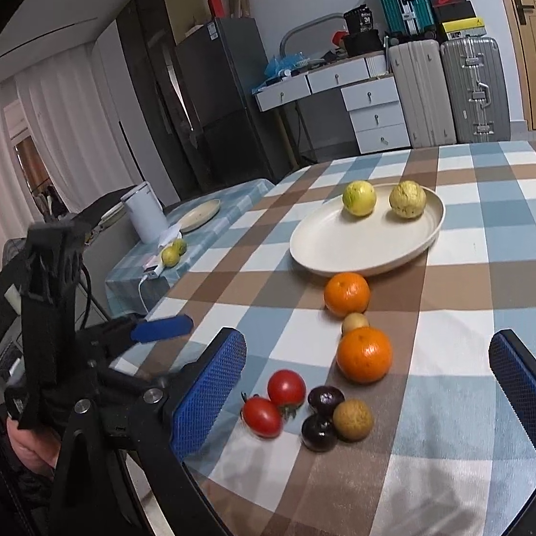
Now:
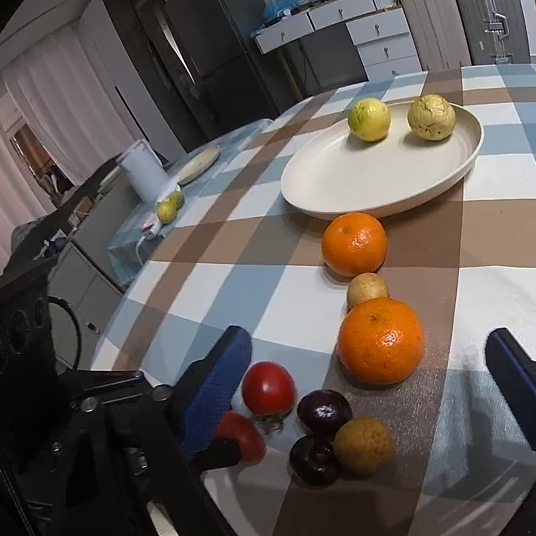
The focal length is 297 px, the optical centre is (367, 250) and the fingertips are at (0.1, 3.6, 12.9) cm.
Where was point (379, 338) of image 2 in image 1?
[364, 348]
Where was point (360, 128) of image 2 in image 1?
[352, 206]
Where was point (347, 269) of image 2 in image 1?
[342, 311]
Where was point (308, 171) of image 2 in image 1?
[311, 238]
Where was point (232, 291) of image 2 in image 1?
[249, 326]
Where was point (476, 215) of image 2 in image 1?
[435, 276]
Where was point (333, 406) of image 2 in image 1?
[333, 394]
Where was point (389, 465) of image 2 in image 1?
[369, 434]
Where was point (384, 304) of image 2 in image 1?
[367, 330]
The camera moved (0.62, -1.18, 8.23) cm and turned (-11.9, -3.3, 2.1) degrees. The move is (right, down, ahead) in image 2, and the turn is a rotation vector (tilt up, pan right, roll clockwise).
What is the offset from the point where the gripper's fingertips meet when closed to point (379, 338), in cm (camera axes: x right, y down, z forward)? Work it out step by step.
Match in image 1: (364, 348)
Lens distortion: small
Corrected for the turn = (364, 348) rotated by (11.9, 3.3, -2.1) degrees = (383, 283)
Disparity in y = 283 - 338 = -55 px
Pixels from centre = 283 - 250 = 33 px
Depth = (focal length * move down - pixels from centre * move ahead) / disparity = (297 * (-1.18) - 33 * 8.23) / (-55) = (-350.46 - 271.59) / (-55) = -622.05 / (-55) = 11.3 cm
Right of the camera = (x - centre x) * depth / focal length = (379 - 367) * 11.3 / 297 = 0.5 cm
Down from the camera = (y - centre y) * depth / focal length = (338 - 250) * 11.3 / 297 = 3.3 cm
Offset = (right, down, depth) - fingertips = (0.5, 3.3, 11.3) - (0.1, 3.6, 12.9) = (0.4, -0.3, -1.6) cm
Between the fingers? yes
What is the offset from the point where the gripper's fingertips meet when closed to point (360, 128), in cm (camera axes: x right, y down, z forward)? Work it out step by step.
Match in image 1: (352, 206)
Lens distortion: too large to triangulate
Estimated depth: about 28.9 cm
Right of the camera: about -0.7 cm
Down from the camera: about -12.7 cm
Offset = (right, down, depth) - fingertips = (-0.7, -12.7, 28.9) - (0.1, 3.6, 12.9) = (-0.8, -16.3, 16.0) cm
Between the fingers? no
